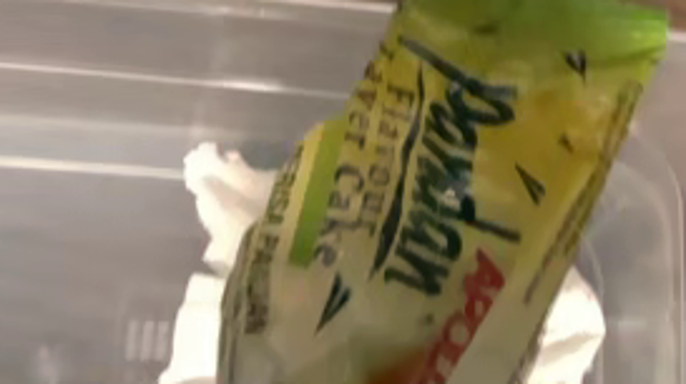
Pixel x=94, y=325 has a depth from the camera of 23.7 cm.
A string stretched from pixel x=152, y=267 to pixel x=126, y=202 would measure 2.1 cm.
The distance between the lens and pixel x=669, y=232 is 25.0 cm.
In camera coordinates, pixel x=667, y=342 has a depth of 23.8 cm.
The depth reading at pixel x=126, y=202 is 24.8 cm.
